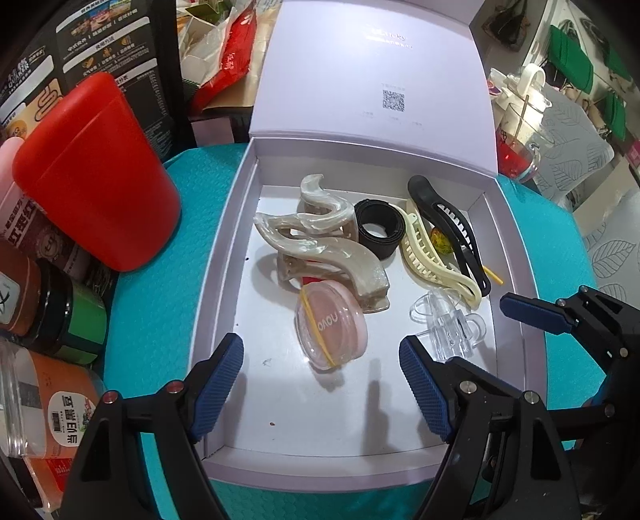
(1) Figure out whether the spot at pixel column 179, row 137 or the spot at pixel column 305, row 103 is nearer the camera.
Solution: The spot at pixel column 305, row 103
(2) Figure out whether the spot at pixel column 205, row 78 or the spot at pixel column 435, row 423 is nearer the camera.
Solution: The spot at pixel column 435, row 423
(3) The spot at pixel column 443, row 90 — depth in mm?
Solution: 158 mm
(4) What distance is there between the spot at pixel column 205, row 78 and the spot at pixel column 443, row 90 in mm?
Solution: 228 mm
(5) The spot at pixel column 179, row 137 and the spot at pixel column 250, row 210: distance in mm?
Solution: 142 mm
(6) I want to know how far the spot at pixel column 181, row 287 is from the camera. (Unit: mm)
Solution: 172 mm
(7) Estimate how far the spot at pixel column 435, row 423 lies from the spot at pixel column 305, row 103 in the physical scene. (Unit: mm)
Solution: 213 mm
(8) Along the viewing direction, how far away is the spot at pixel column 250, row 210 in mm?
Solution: 183 mm
